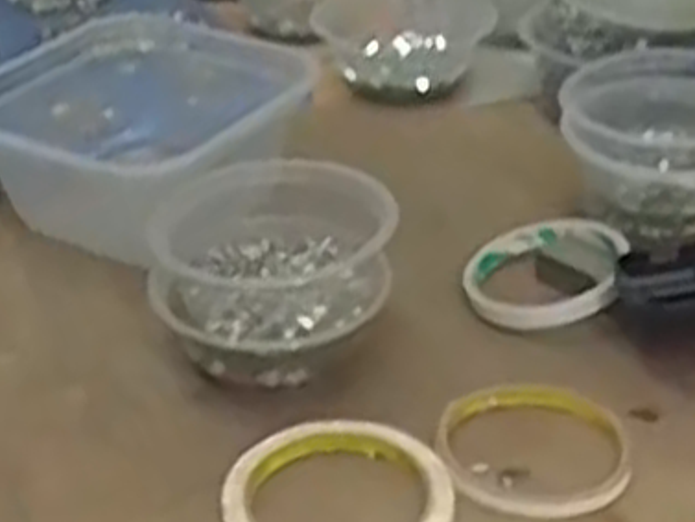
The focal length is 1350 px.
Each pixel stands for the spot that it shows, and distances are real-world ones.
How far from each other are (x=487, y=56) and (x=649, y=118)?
157 mm

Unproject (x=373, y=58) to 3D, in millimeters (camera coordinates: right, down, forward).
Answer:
(18, -143, 957)

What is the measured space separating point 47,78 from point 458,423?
36.1 centimetres

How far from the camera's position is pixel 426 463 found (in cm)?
59.4

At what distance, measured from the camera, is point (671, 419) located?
62.7 cm

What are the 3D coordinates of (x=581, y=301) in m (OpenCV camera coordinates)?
(0.116, 0.020, 0.671)

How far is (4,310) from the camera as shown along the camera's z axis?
71.7 centimetres

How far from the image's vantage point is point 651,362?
656mm

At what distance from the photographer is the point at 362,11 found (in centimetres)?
99.5

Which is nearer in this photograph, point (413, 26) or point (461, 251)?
point (461, 251)

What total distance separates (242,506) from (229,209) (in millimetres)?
163

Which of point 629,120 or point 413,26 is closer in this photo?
point 629,120

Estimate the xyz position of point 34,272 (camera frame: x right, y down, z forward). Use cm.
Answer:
(-17.1, 0.6, 73.9)

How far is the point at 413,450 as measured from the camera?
604mm

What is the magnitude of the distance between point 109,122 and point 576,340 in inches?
13.90

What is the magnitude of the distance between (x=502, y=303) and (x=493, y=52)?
26.7 centimetres

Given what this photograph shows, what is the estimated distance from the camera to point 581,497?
22.78 inches

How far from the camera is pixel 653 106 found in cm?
79.0

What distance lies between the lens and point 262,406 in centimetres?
64.5

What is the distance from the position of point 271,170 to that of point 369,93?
24.4 centimetres
